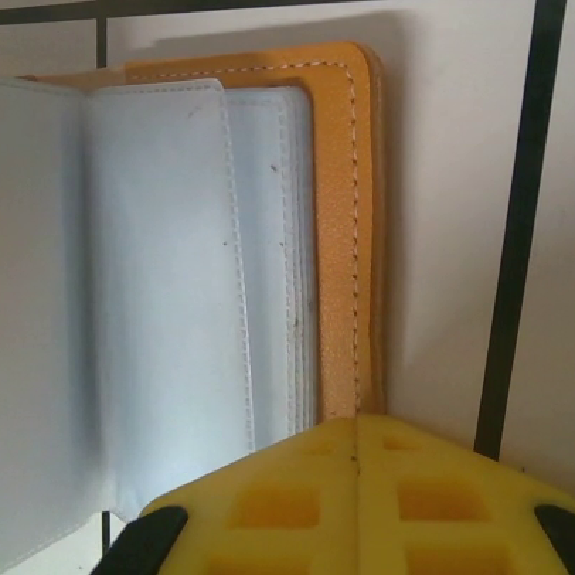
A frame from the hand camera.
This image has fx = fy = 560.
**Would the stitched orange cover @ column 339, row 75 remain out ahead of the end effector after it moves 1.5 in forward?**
no

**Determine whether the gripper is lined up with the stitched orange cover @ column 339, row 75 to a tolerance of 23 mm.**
no

